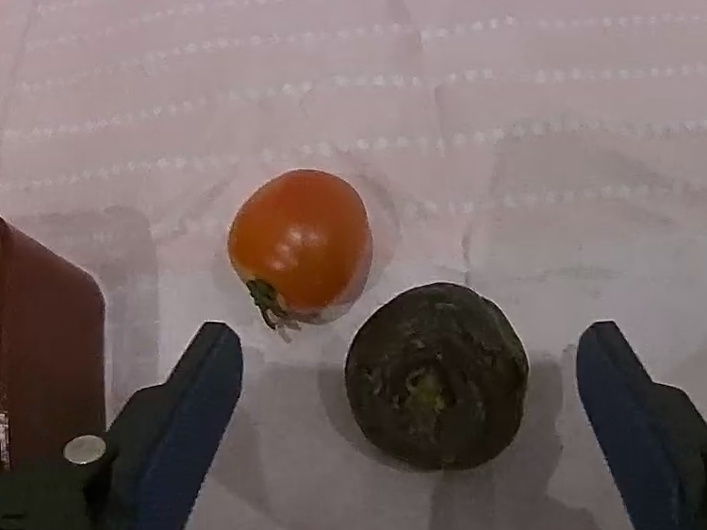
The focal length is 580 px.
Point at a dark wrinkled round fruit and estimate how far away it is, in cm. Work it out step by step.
Location: (434, 373)
Edge pixels: (345, 376), (527, 376)
Apparent span = 527 − 345 = 182 px
Physical span ≈ 3.7 cm
Distance = focal length × physical span ÷ apparent span = 580 × 3.7 ÷ 182 = 11.8 cm
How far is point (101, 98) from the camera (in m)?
0.173
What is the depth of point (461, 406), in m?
0.107
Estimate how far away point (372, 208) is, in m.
0.153
